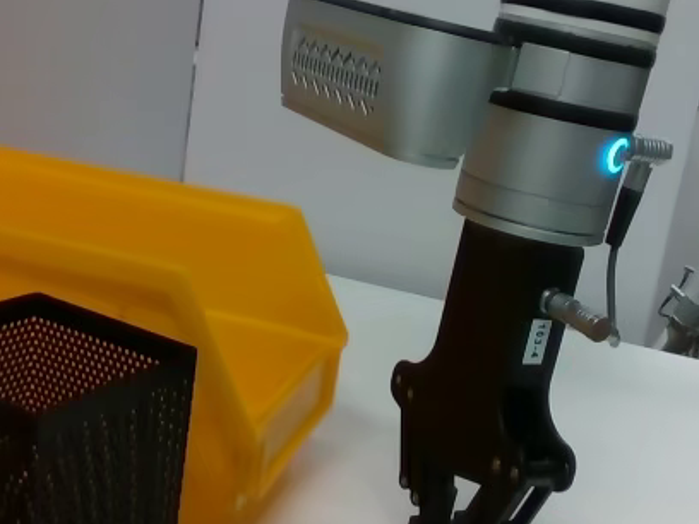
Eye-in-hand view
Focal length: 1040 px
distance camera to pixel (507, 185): 34.3 centimeters
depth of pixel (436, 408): 38.2 centimeters
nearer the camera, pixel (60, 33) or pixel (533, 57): pixel (533, 57)
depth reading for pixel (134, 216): 52.0 centimeters
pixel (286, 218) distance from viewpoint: 50.3 centimeters
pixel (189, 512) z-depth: 41.8 centimeters
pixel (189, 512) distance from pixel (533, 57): 22.3 centimeters
